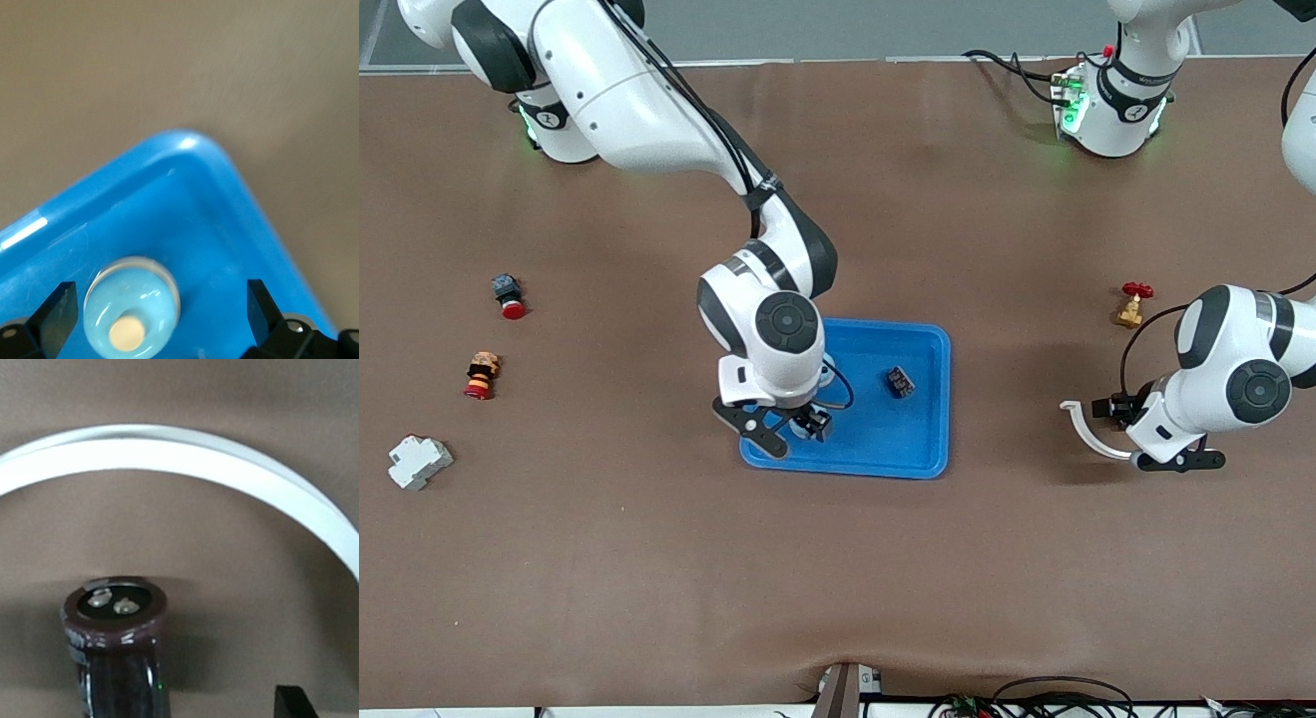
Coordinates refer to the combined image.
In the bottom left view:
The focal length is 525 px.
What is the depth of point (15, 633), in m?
0.168
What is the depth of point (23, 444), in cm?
14.6
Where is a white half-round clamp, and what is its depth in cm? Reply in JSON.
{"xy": [122, 464], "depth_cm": 12.3}
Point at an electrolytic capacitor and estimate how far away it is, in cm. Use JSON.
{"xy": [122, 706], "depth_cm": 14.5}
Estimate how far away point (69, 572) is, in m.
0.160
